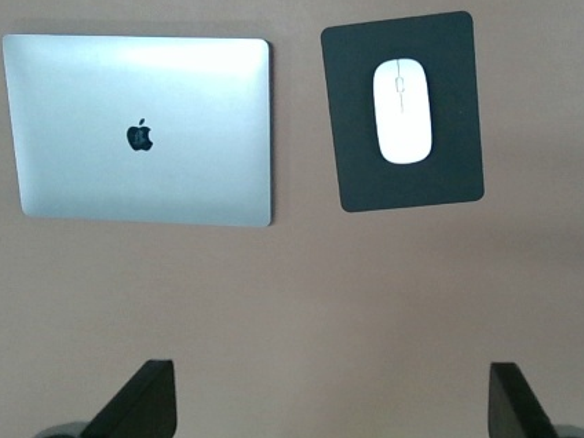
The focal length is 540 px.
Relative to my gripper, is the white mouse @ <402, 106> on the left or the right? right
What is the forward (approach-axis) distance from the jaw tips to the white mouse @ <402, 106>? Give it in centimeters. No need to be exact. approx. 42 cm
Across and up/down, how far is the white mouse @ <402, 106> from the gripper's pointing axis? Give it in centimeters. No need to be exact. right 5 cm; up 11 cm
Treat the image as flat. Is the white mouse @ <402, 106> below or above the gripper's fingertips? above
